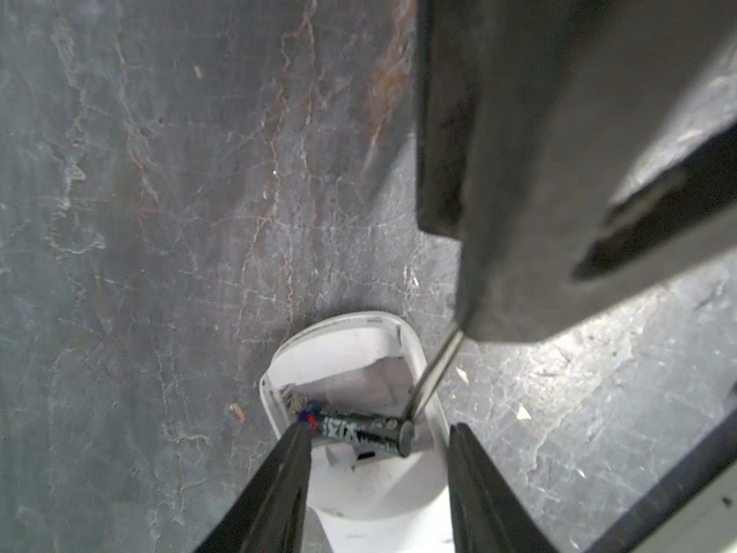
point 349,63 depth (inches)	3.7
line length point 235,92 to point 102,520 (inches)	7.9
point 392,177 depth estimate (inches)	4.0
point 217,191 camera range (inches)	4.4
